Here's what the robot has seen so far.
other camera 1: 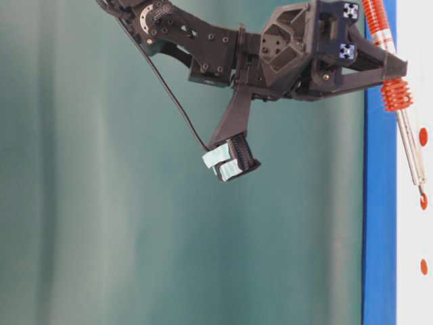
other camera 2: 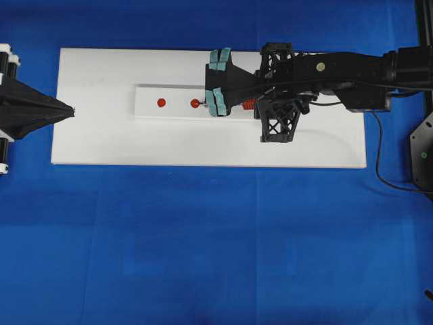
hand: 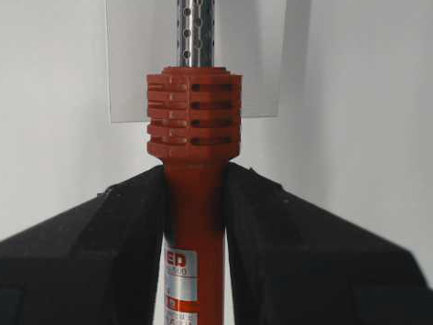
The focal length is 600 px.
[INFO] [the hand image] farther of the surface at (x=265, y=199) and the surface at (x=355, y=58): surface at (x=355, y=58)
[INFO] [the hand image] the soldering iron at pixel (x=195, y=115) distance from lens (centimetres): 14.5
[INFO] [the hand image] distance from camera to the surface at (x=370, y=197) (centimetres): 25.3
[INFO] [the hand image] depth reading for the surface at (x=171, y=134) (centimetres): 14.8
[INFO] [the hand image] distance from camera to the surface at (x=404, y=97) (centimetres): 23.6
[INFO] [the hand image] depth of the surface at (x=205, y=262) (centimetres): 15.4
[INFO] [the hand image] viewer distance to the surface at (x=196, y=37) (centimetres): 15.1
